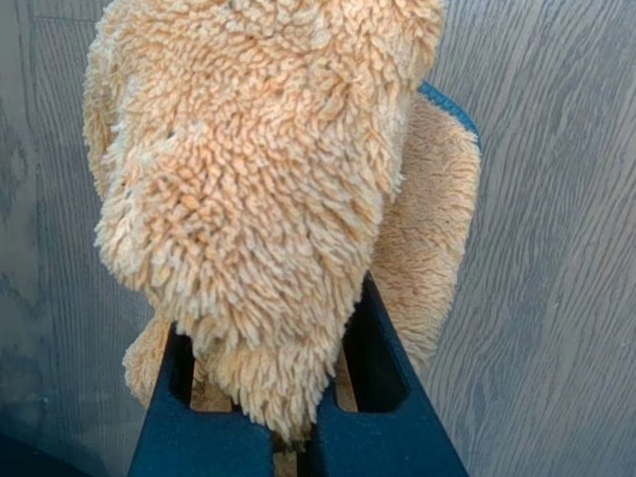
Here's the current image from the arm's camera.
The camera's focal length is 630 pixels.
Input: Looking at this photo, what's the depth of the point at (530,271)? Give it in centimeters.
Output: About 49.5 cm from the camera.
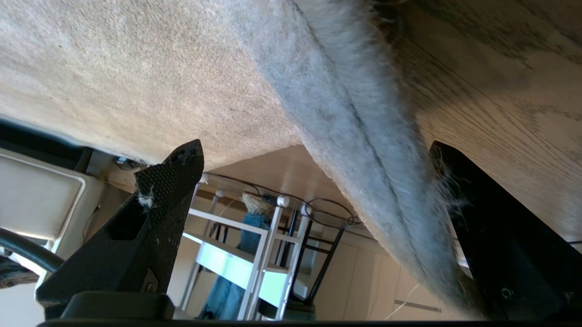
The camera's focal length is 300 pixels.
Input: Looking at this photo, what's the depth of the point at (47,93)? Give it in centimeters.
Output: About 58.6 cm from the camera.
